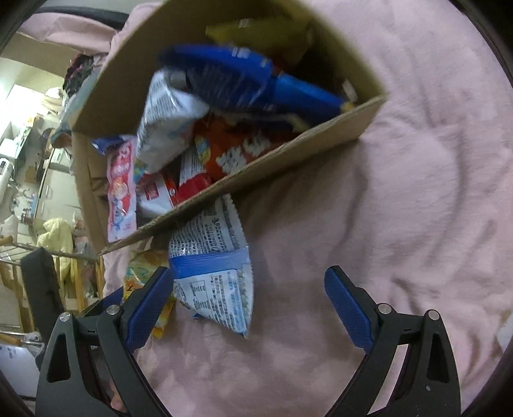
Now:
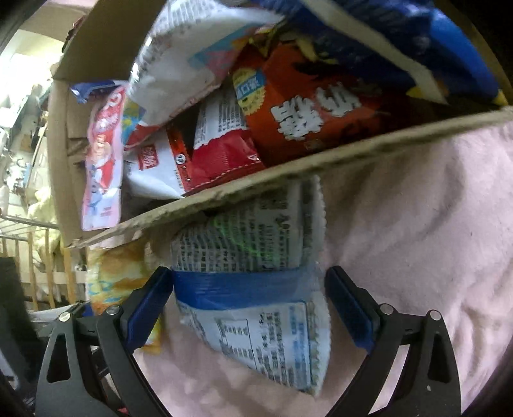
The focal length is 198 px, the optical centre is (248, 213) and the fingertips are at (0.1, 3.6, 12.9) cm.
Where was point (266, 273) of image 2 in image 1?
[215, 253]
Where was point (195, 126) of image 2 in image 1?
[179, 171]
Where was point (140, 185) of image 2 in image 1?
[148, 209]
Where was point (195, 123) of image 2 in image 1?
[179, 169]
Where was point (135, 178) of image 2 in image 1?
[144, 205]
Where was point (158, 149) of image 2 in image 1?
[158, 186]
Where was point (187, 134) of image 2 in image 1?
[175, 176]
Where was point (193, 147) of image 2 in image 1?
[178, 185]
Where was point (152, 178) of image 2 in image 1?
[156, 205]
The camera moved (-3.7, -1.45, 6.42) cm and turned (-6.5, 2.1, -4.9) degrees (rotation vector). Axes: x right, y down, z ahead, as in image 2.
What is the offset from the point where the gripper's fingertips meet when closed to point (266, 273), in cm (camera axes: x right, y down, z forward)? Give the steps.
Same point in image 1: (215, 253)
Lens distortion: small
Without the rotation = (215, 253) rotated by (6.5, -2.1, 4.9) degrees = (206, 227)
Parallax in x = 206 - 266 = -60 px
Pixels from centre = 206 - 248 = -42 px
Depth = (focal length · move right - pixels from centre · move ahead) / parallax = (198 · (-3.7) - (-42) · 6.42) / (-60) = (-732.6 - (-269.64)) / (-60) = -462.96 / (-60) = 7.7 cm
Right of the camera = (x - centre x) · depth / focal length = (266 - 248) · 7.7 / 198 = 0.7 cm
Down from the camera = (y - centre y) · depth / focal length = (273 - 213) · 7.7 / 198 = 2.3 cm
From the fingertips = (right, down, depth) - fingertips = (0.7, 2.3, 7.7) - (0.1, 3.6, 12.9) = (0.6, -1.3, -5.2) cm
If I closed now, would that point be between the fingertips? no
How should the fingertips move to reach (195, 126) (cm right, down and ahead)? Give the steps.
Same point in image 1: (179, 171)
Lens distortion: small
Without the rotation = (179, 171) rotated by (6.5, -2.1, 4.9) degrees = (173, 140)
Parallax in x = 173 - 195 = -22 px
Pixels from centre = 173 - 248 = -75 px
Depth = (focal length · move right - pixels from centre · move ahead) / parallax = (198 · (-3.7) - (-75) · 6.42) / (-22) = (-732.6 - (-481.5)) / (-22) = -251.1 / (-22) = 11.4 cm
Right of the camera ≈ -3.4 cm
Down from the camera ≈ -5.6 cm
From the fingertips = (right, down, depth) - fingertips = (-3.4, -5.6, 11.4) - (0.1, 3.6, 12.9) = (-3.5, -9.2, -1.5) cm
If I closed now, would that point be between the fingertips? no
